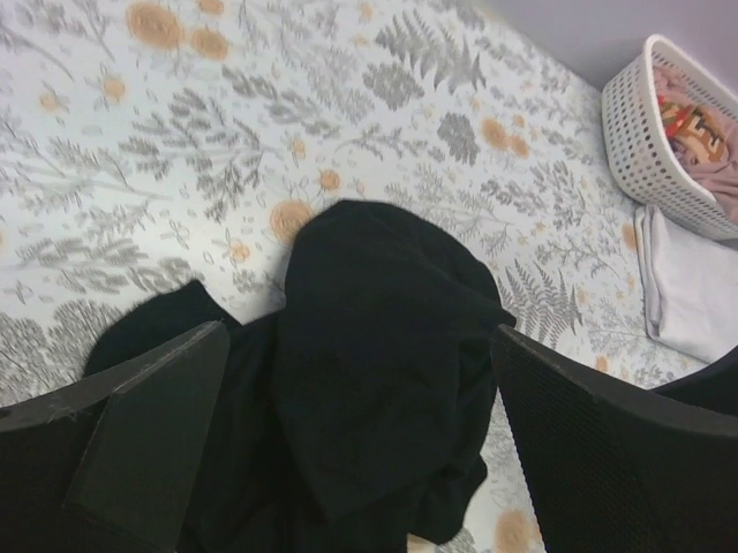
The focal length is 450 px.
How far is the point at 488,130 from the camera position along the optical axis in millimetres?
512

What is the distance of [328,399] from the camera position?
0.266 m

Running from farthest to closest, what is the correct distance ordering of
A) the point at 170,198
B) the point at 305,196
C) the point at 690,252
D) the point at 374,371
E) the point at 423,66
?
the point at 690,252 > the point at 423,66 > the point at 305,196 > the point at 170,198 > the point at 374,371

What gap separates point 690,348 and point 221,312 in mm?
612

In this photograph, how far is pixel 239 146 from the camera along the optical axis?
0.350 metres

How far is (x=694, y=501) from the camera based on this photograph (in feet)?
0.213

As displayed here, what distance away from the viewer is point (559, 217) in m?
0.541

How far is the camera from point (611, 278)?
0.564 metres

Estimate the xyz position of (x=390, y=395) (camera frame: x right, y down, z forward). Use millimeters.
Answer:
(18, 68, 267)

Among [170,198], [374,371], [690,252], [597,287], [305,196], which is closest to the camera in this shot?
[374,371]

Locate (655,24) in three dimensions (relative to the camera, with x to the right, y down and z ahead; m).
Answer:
(0.406, -0.352, 0.613)

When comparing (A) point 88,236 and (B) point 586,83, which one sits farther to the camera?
(B) point 586,83

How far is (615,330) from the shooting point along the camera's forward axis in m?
0.541

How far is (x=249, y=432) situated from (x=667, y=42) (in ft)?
2.402

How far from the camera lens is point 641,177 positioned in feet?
1.933

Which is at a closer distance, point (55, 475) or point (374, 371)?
point (55, 475)

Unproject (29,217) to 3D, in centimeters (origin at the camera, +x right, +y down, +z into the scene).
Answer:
(-19.8, -3.8, 26.8)

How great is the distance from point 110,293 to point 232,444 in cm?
12.1

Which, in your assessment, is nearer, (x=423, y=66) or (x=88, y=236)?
(x=88, y=236)

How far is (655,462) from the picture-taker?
72 millimetres

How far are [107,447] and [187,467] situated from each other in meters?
0.041

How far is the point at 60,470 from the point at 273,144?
32.8cm

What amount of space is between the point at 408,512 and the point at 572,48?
0.668 meters
